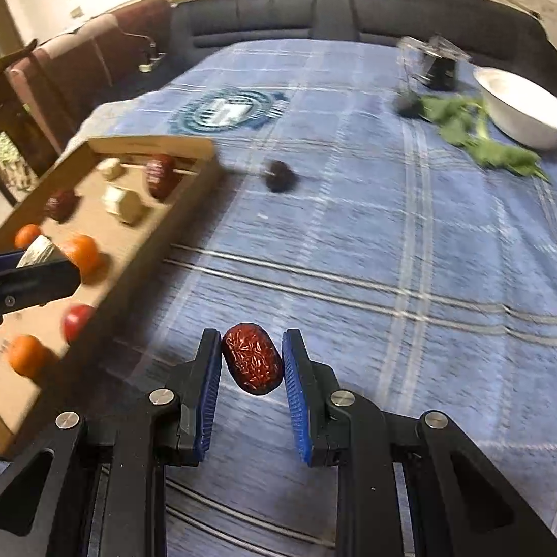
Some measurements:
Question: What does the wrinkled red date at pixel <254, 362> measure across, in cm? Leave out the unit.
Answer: 1.9

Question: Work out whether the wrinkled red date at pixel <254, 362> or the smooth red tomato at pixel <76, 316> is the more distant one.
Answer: smooth red tomato

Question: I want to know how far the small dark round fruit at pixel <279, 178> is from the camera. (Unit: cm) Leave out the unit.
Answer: 24.7

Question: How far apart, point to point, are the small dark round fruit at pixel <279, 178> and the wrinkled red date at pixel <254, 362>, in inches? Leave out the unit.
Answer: 6.8

